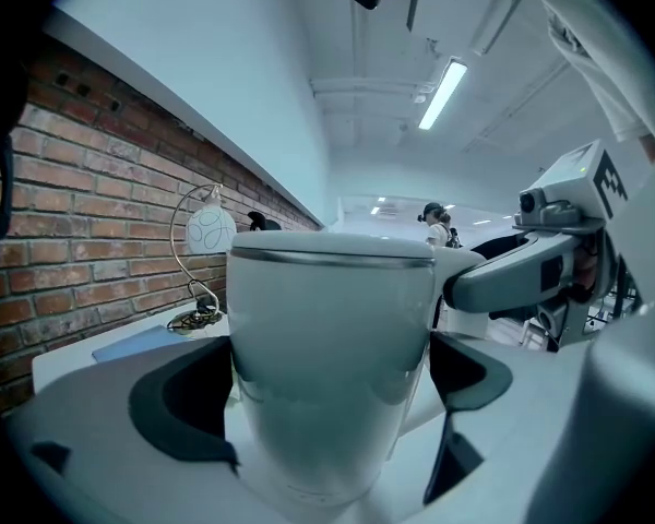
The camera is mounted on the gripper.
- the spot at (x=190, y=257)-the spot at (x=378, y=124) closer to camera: The spot at (x=190, y=257).
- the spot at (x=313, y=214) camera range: 7 ft.
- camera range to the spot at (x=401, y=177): 9 ft.
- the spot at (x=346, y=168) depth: 9 ft.
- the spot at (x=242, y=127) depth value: 2 ft.
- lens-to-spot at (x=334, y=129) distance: 8 ft.
